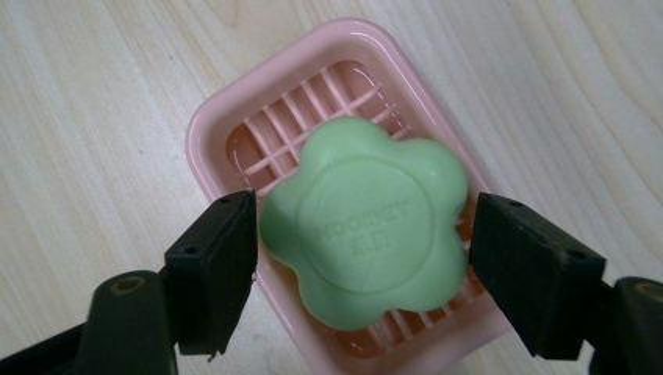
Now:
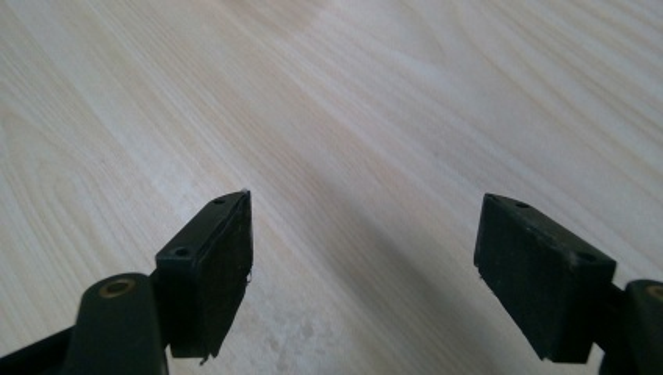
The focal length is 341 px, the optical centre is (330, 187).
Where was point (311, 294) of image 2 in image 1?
out of view
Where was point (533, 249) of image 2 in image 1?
on the gripper
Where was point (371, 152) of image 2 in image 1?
out of view
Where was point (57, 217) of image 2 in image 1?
out of view
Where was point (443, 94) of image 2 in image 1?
out of view
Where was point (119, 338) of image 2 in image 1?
on the gripper
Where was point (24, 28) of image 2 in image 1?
[59, 285]
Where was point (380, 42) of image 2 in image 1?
out of view
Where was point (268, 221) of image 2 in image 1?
out of view
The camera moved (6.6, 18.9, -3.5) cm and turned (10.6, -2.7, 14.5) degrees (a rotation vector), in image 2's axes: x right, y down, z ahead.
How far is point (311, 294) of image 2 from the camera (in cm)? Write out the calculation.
Match in image 1: out of view, so can't triangulate
Depth by eye ~ 13.9 cm
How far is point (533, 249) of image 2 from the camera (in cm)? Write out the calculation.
Match in image 1: it moves with the camera, so can't triangulate
Depth by eye ~ 7.3 cm
